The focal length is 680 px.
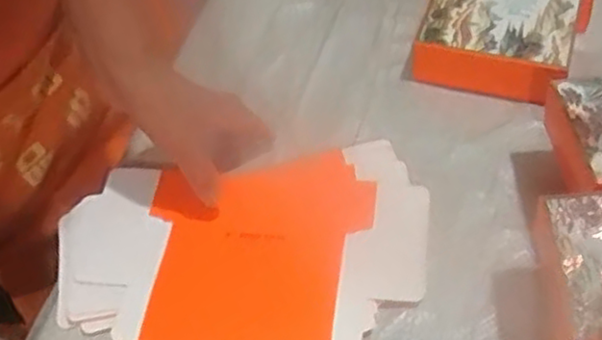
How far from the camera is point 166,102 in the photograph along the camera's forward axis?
0.463 m

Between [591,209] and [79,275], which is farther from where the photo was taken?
[79,275]

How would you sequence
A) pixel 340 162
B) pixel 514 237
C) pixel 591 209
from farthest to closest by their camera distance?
pixel 340 162
pixel 514 237
pixel 591 209

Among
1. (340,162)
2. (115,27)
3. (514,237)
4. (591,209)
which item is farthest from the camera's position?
(340,162)

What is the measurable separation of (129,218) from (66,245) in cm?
4.8

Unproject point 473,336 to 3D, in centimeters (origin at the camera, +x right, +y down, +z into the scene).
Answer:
(11.8, 11.3, 45.0)

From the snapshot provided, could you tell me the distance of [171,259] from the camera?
50.8 cm

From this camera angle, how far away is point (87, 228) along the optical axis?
0.535m

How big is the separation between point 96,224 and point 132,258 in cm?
4.3

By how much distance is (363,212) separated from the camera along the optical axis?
1.661 ft

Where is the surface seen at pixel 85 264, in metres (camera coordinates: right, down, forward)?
(-0.154, 0.068, 0.520)

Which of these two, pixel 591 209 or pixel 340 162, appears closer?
pixel 591 209

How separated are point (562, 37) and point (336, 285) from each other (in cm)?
28.1

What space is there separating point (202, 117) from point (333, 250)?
13.3cm

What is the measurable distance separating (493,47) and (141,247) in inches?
12.61

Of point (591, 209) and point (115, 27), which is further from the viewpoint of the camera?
point (115, 27)

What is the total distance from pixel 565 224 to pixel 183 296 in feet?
0.870

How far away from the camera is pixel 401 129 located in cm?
56.3

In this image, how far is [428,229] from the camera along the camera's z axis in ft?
1.633

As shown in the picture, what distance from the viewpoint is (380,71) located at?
0.610 m

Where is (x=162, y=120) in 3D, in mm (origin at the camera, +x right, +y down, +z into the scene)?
(-89, -33, 462)

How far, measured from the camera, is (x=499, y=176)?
520 millimetres

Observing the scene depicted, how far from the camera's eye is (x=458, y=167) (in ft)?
1.744
